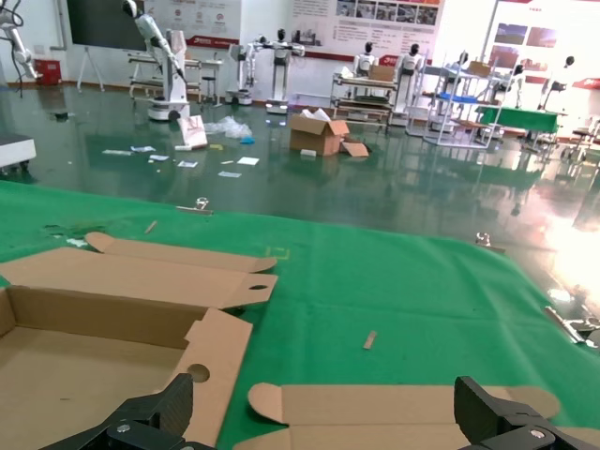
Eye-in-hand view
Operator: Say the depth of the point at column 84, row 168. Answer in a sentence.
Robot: The point at column 84, row 168 appears at a camera distance of 301.7 cm.
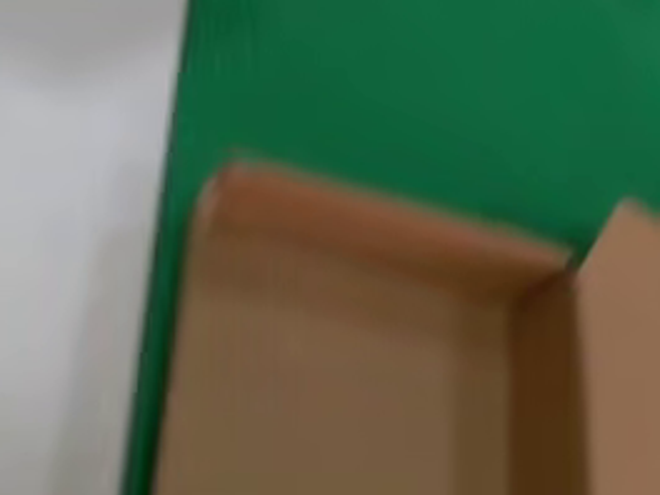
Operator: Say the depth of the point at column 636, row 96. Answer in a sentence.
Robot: The point at column 636, row 96 appears at a camera distance of 60.4 cm.
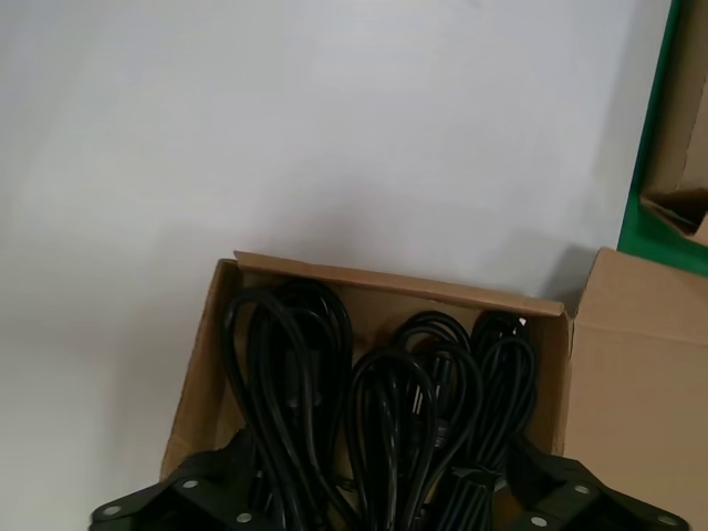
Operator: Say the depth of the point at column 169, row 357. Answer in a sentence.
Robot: The point at column 169, row 357 appears at a camera distance of 25.3 cm.
